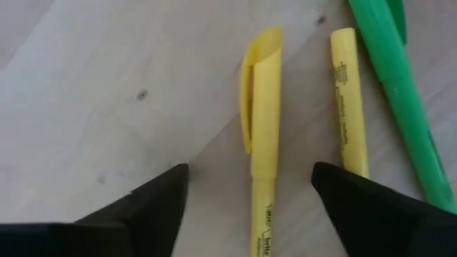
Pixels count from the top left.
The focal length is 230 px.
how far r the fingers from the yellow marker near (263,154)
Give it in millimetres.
The fingertips are 21 millimetres from the yellow marker near (263,154).
